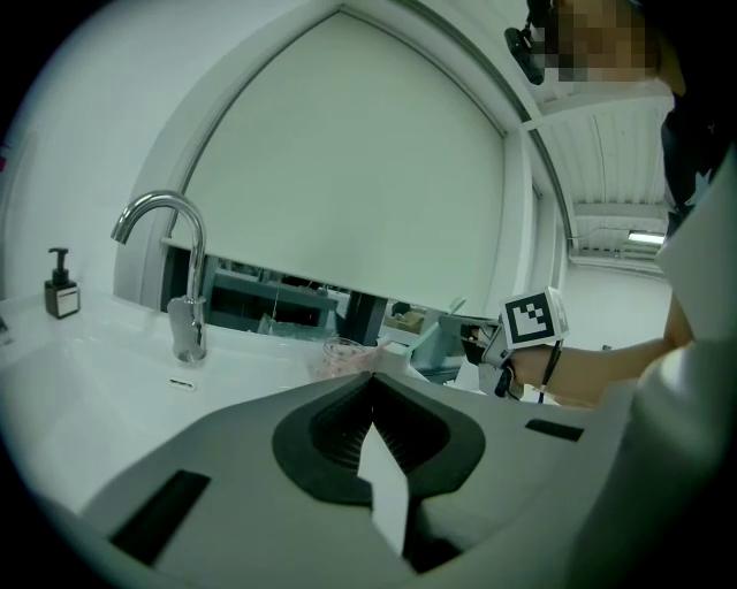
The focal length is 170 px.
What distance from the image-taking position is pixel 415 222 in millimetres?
684

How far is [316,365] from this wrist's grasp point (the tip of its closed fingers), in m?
0.28

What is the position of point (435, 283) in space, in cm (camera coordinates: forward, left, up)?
(79.5, -31.4, 4.4)

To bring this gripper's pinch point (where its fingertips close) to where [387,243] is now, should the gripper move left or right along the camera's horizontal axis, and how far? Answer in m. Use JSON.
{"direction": "right", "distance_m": 0.059}

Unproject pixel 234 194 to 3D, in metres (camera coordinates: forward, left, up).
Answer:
(0.391, 0.395, 0.286)

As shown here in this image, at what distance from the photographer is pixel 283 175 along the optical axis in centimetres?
44.3

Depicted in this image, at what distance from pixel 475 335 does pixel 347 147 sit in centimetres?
68.3

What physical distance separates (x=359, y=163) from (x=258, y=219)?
15.55 inches

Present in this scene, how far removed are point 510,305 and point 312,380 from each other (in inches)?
14.30

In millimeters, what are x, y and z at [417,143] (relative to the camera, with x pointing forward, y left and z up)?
(627, -215, 678)

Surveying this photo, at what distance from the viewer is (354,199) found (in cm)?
55.7

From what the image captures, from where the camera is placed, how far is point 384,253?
64.3 centimetres

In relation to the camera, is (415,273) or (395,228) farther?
(415,273)

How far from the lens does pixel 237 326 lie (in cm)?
93.2

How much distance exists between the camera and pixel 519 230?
92.1 centimetres

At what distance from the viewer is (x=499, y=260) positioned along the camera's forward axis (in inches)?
40.27

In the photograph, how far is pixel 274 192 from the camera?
443 mm

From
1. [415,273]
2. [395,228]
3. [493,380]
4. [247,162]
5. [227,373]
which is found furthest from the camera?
[415,273]

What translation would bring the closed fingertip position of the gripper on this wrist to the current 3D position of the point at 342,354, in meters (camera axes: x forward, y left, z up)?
(0.238, 0.065, -0.076)

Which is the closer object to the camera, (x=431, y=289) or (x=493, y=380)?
(x=493, y=380)

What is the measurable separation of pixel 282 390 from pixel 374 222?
1.886 feet

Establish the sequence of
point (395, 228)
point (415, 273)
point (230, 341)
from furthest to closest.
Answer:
point (415, 273) > point (395, 228) > point (230, 341)

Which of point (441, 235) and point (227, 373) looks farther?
point (441, 235)

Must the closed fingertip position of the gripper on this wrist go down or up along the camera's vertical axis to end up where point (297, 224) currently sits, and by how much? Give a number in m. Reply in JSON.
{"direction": "up", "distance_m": 0.263}

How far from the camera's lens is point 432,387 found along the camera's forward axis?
86 millimetres

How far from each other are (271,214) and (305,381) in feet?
1.52

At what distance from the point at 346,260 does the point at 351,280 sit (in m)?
0.07
